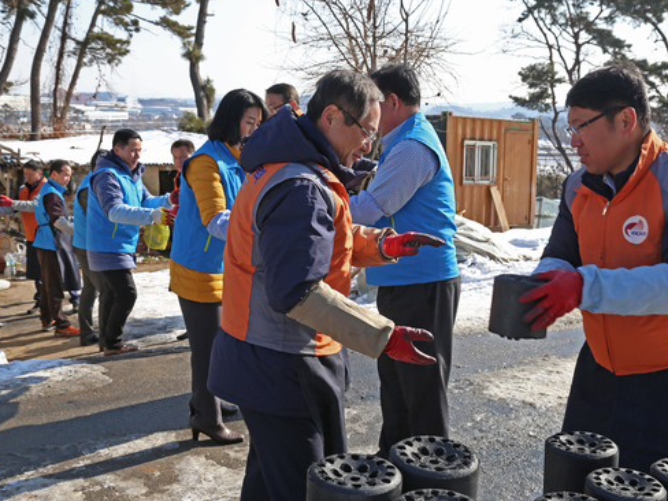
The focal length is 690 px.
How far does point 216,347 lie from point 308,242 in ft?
2.15

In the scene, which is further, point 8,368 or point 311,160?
point 8,368

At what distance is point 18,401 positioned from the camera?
4.91m

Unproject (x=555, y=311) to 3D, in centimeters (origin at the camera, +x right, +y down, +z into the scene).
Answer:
(67, 18, 207)

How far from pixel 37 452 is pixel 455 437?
2.56 meters

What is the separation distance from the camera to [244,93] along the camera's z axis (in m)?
4.04

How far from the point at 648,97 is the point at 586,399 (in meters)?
1.08

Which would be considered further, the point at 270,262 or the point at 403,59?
the point at 403,59

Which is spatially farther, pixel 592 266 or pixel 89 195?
pixel 89 195

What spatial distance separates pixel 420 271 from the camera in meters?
3.36

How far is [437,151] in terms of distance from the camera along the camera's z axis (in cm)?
342

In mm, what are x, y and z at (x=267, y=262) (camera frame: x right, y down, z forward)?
(-192, 34, 1982)

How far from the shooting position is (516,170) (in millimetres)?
19255

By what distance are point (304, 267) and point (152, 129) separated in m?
21.9

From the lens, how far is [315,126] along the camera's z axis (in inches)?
88.3

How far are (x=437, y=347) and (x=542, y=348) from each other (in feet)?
11.8

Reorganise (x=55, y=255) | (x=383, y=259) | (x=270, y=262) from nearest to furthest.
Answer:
(x=270, y=262), (x=383, y=259), (x=55, y=255)

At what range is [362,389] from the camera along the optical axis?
5309mm

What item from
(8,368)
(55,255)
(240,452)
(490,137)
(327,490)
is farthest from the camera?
(490,137)

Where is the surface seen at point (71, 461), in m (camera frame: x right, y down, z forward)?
(-1.51, 1.22, 3.94)

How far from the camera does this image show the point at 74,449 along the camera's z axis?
4.12 meters

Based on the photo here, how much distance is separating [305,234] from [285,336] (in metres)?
0.41

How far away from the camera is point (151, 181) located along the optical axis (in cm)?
1724
